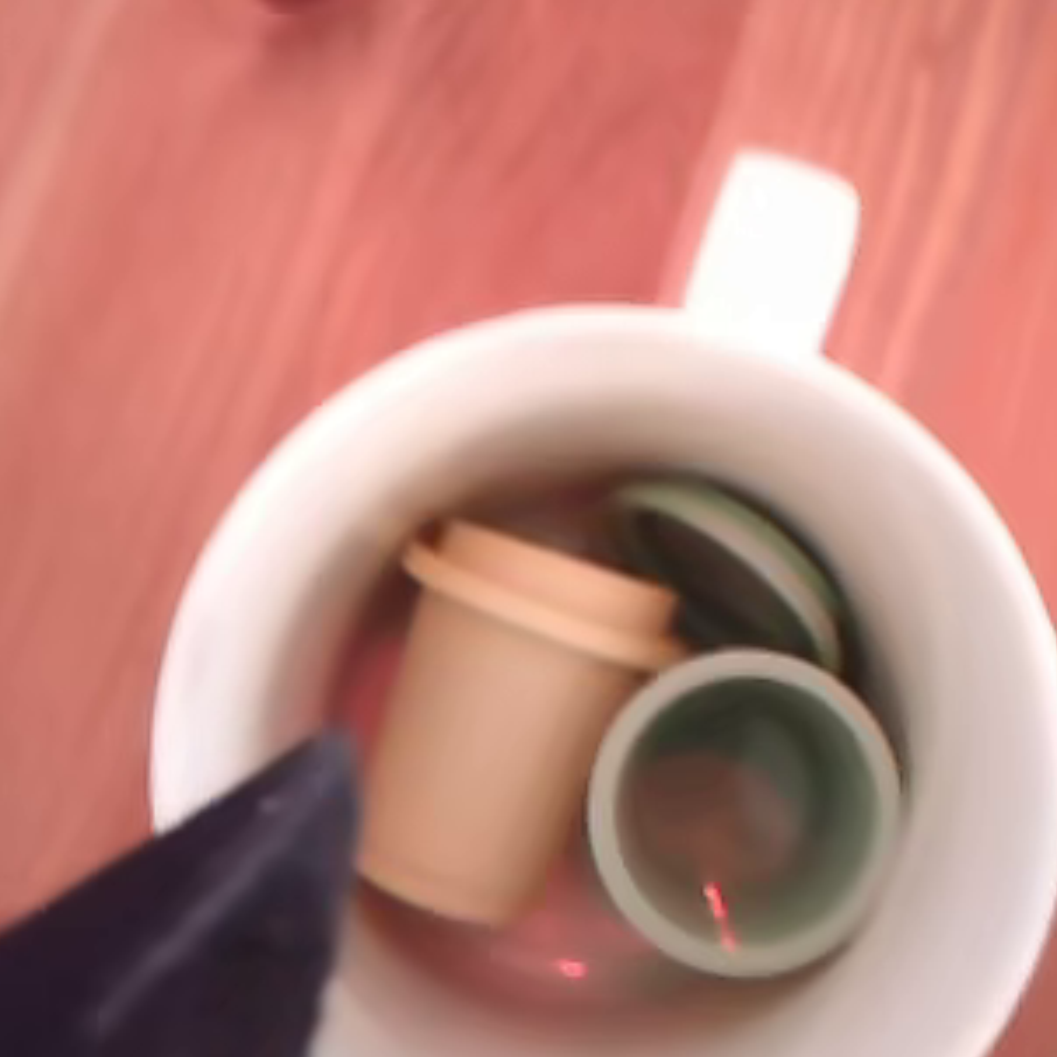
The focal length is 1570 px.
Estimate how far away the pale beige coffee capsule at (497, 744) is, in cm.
18.3
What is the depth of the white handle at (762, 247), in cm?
16.7
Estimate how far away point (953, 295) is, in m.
0.237
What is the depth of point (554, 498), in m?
0.200
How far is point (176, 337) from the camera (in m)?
0.224
